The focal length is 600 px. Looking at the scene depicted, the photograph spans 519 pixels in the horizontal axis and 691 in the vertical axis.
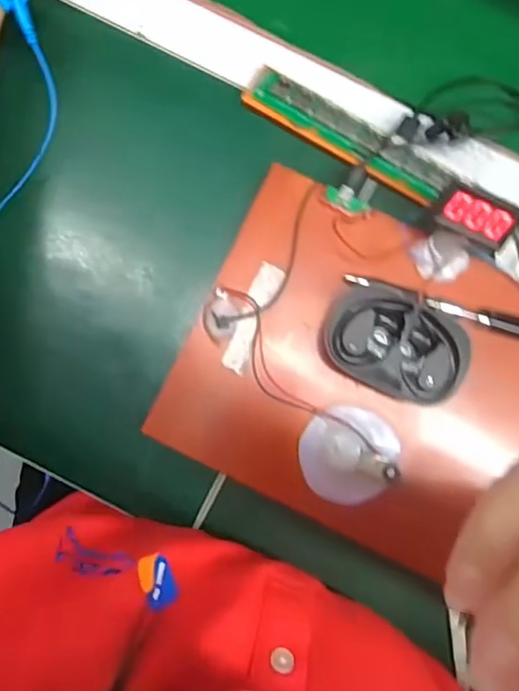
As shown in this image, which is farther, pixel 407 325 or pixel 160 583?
pixel 407 325

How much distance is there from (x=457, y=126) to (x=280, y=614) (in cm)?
31.1

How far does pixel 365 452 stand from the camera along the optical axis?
0.378 meters

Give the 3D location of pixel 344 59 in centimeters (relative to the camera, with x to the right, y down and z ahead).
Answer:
(13.8, -46.8, 96.3)

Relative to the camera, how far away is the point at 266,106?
1.333ft

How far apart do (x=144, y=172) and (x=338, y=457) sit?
0.321 m

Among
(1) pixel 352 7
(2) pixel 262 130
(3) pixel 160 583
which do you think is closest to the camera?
(3) pixel 160 583

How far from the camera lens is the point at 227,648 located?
0.947ft

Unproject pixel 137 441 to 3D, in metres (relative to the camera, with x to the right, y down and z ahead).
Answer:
(-0.082, 0.065, 0.402)

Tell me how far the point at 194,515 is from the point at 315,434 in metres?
0.097

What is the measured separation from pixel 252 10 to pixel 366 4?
0.189 m

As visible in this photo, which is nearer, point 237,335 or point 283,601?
point 283,601

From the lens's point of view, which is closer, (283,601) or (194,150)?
(283,601)

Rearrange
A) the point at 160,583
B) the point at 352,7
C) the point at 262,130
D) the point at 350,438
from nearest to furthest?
the point at 160,583 < the point at 350,438 < the point at 262,130 < the point at 352,7

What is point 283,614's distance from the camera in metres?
0.331

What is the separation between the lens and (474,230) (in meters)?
0.360

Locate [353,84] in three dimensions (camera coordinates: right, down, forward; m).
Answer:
(0.067, -0.186, 0.419)

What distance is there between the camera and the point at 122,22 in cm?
41.3

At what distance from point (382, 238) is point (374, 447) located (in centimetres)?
13.7

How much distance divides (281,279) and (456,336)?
0.379ft

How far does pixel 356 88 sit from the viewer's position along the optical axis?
418 millimetres

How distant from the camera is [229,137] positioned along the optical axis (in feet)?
1.767

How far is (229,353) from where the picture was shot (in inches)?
15.32
